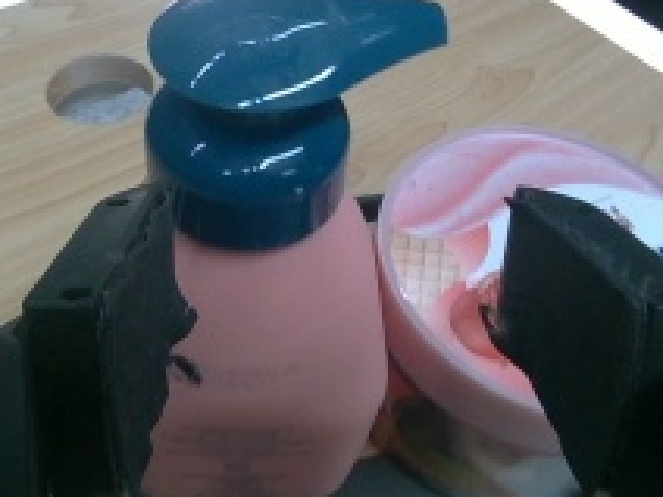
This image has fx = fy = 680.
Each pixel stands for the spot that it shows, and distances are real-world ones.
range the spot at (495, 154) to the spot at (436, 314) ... 62 millimeters
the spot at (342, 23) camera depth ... 113 millimeters
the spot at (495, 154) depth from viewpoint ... 209 millimeters
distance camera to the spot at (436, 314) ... 173 millimeters
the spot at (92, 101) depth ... 314 millimeters
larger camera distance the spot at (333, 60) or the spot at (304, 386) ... the spot at (304, 386)
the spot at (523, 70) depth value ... 353 millimeters
